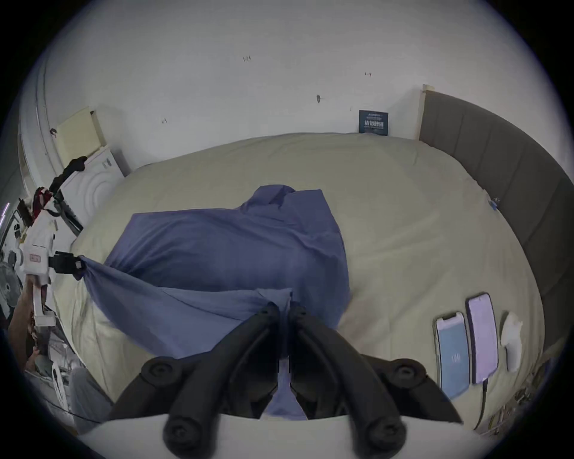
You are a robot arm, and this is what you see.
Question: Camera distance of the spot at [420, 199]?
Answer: approximately 33.0 cm

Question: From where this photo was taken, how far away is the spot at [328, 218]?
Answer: approximately 29.5 cm

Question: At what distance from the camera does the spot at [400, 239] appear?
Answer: approximately 27.3 cm

